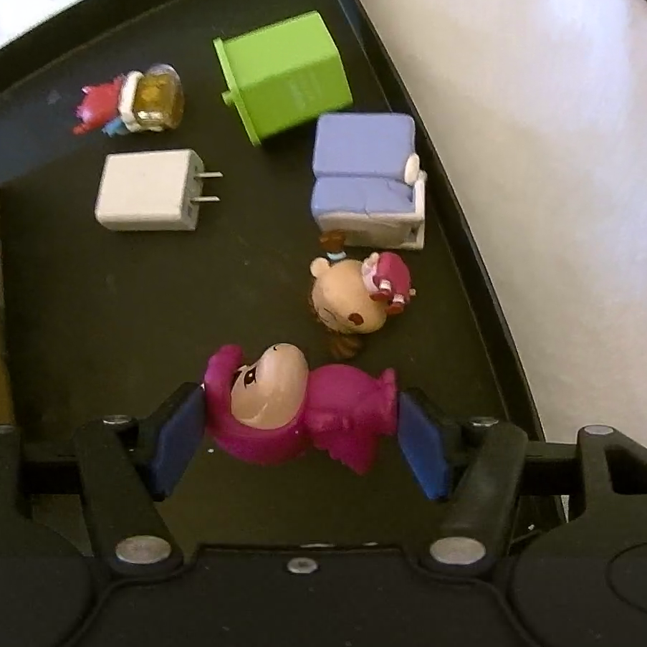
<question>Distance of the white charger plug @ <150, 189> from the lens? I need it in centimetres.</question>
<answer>Its depth is about 22.7 cm.</answer>
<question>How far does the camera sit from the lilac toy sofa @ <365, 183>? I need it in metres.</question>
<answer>Somewhere near 0.185 m.</answer>
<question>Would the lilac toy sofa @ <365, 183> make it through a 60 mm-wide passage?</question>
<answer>yes</answer>
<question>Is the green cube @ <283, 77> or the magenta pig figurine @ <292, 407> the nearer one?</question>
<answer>The magenta pig figurine, I think.</answer>
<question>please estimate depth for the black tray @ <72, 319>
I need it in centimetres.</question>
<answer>Close to 23.7 cm.</answer>
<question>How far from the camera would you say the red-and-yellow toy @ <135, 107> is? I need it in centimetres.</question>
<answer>I'd say 23.9 cm.</answer>
